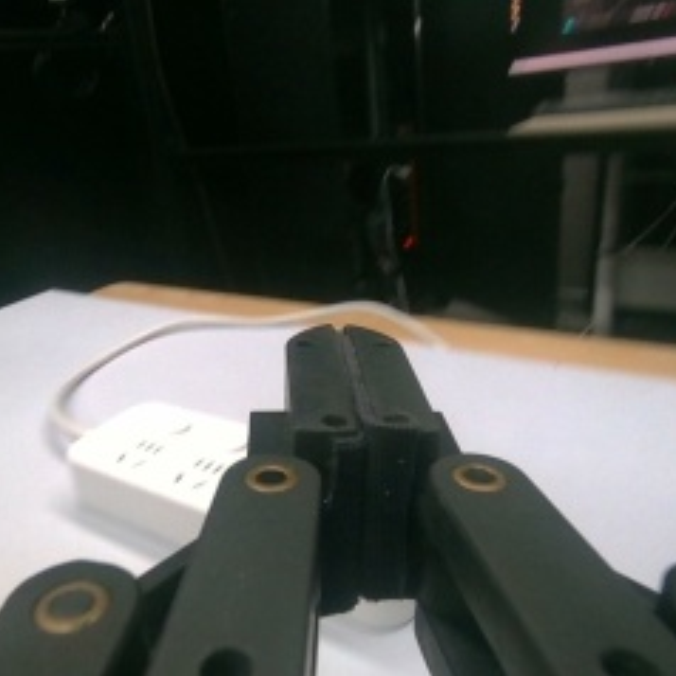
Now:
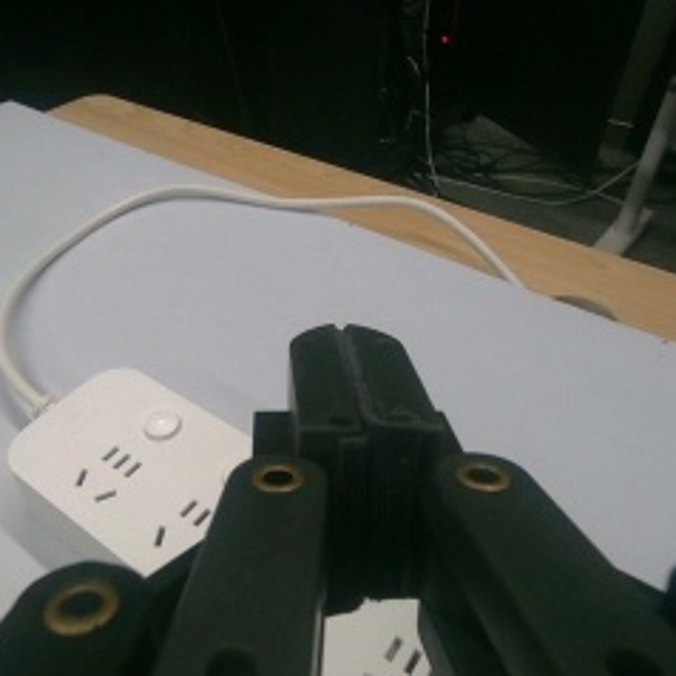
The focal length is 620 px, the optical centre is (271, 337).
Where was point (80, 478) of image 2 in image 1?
[121, 458]
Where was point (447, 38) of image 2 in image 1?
[410, 242]
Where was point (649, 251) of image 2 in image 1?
hidden
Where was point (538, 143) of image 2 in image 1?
[507, 315]
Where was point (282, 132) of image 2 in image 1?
hidden
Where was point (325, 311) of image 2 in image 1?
hidden
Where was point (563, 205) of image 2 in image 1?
hidden
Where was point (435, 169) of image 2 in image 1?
hidden
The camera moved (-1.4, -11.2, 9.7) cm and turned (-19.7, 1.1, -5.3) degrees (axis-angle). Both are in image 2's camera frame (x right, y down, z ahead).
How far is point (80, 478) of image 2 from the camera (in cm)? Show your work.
Same point in image 1: (121, 458)
Lens distortion: small
Corrected for the turn = (121, 458) rotated by (19.7, -1.1, 5.3) degrees = (108, 228)
Shift in y = 228 − 478 = -250 px
Pixels from centre = 228 − 337 = -109 px
Depth = (focal length × move down − pixels from centre × move ahead) ÷ shift = (620 × (-11.2) − (-109) × 9.7) ÷ (-250) = (-6944 − (-1057.3)) ÷ (-250) = -5886.7 ÷ (-250) = 23.5 cm
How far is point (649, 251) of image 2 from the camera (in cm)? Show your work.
Same point in image 1: hidden, so can't triangulate
Depth ≈ 154.5 cm
